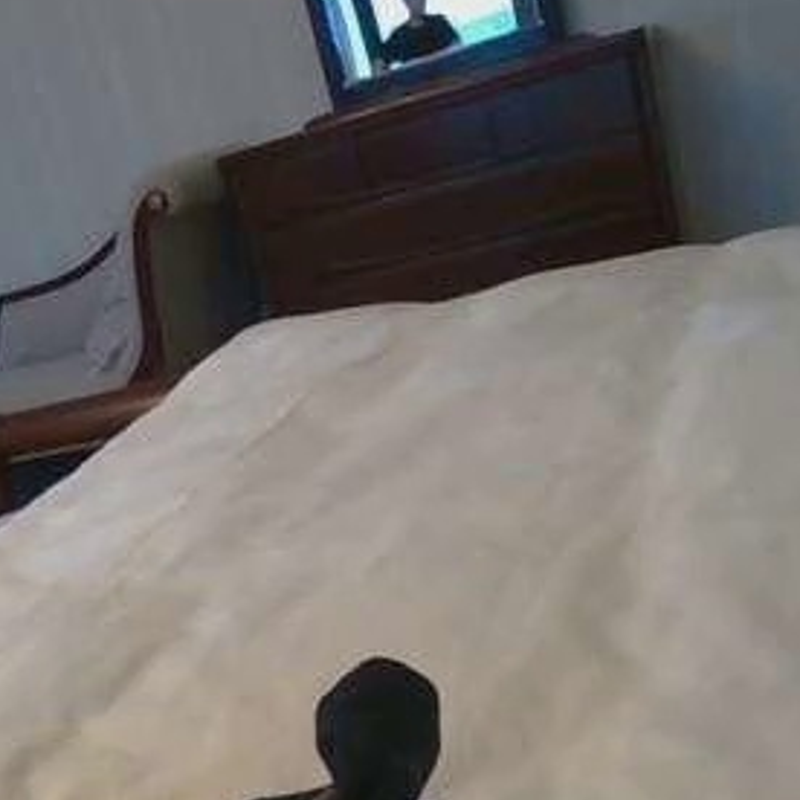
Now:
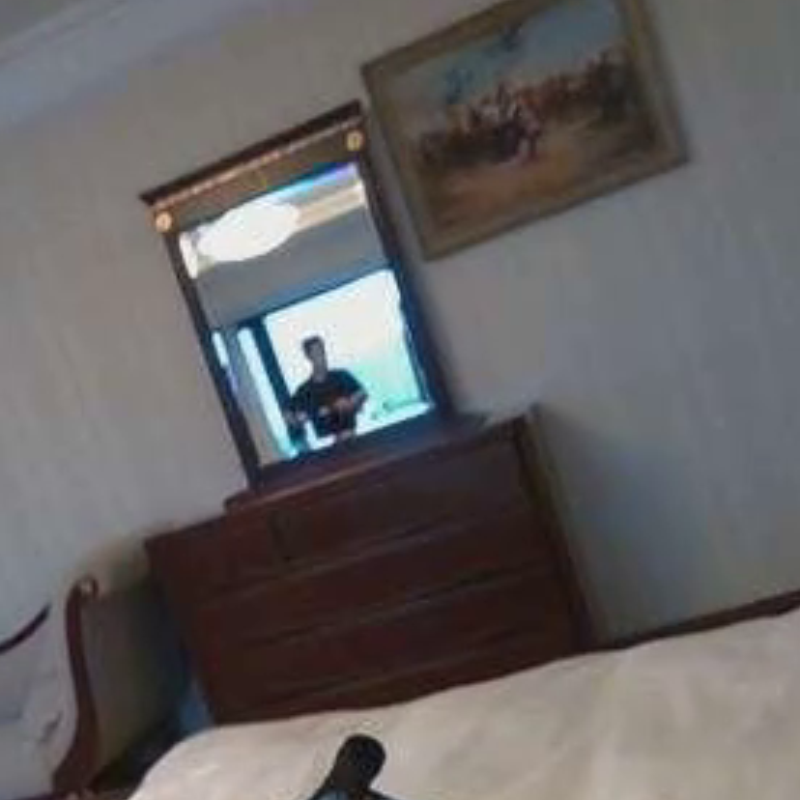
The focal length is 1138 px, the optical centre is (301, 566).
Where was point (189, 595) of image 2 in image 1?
[263, 221]
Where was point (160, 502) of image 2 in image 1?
[237, 125]
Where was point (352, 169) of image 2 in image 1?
out of view
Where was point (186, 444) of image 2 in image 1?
[267, 60]
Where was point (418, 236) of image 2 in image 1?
out of view
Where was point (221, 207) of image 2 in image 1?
out of view
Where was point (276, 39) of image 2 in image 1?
out of view
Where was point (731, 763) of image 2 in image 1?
out of view
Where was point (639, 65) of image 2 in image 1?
out of view
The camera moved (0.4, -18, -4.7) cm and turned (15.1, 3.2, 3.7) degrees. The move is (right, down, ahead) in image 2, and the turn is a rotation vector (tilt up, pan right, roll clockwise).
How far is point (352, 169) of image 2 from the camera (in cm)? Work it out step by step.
In image 1: out of view, so can't triangulate
Estimated depth ≈ 340.8 cm
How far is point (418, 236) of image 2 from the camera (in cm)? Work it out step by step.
In image 1: out of view, so can't triangulate
Estimated depth ≈ 342.0 cm
